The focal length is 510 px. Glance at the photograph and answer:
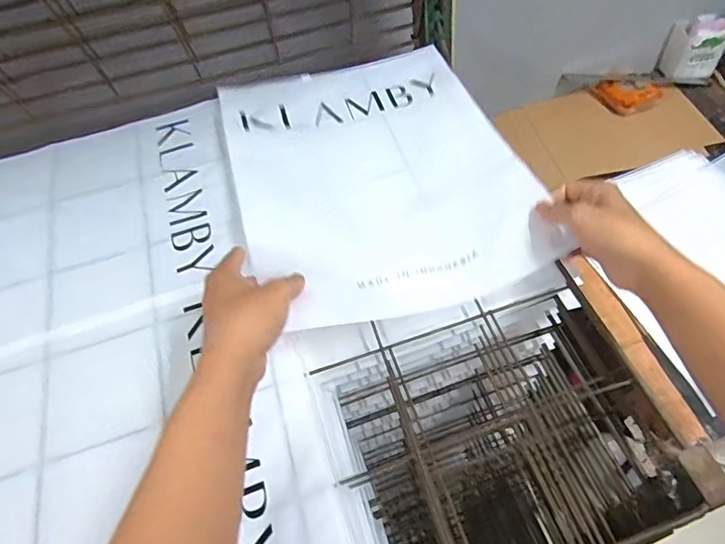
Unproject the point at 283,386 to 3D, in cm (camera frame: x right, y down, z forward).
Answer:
(-6.8, 10.0, 45.5)

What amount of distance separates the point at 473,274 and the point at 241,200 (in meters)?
0.254

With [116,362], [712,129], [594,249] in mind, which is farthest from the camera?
[712,129]

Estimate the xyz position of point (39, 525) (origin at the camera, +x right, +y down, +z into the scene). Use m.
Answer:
(-0.248, 0.195, 0.418)

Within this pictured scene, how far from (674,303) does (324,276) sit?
11.62 inches

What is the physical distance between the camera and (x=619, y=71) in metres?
0.972

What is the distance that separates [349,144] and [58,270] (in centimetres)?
34.1

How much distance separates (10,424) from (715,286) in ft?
1.935

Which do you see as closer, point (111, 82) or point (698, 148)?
point (111, 82)

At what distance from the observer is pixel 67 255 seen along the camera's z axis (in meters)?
0.569

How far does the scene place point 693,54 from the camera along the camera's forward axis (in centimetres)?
95.6

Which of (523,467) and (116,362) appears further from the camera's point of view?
(523,467)

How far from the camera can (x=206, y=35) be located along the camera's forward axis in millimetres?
612

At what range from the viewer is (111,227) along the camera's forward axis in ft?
1.914

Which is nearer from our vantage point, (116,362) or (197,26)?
(116,362)

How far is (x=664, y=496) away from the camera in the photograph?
40.3cm

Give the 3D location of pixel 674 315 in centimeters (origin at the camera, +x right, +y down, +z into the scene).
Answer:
(24.4, 3.4, 38.3)

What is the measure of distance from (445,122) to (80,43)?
41.3 centimetres

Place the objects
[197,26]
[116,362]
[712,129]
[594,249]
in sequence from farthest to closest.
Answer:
[712,129] > [197,26] > [116,362] > [594,249]

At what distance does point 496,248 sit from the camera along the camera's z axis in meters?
0.490

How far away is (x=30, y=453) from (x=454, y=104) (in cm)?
55.3

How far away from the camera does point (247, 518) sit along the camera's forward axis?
0.403 metres

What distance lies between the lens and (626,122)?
0.967 meters
